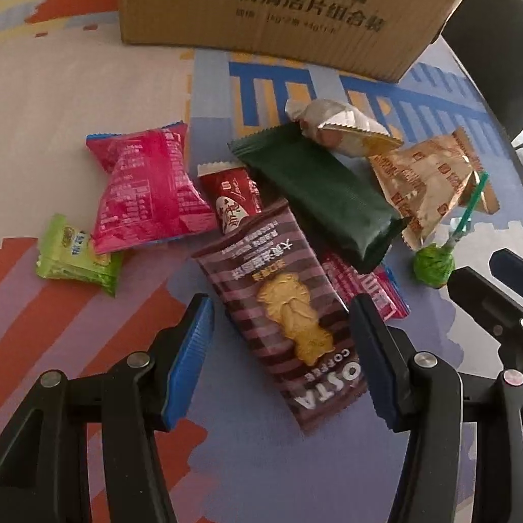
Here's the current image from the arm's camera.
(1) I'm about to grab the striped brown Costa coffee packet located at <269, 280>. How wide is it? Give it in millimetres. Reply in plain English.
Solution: Around 40 millimetres, I'd say.
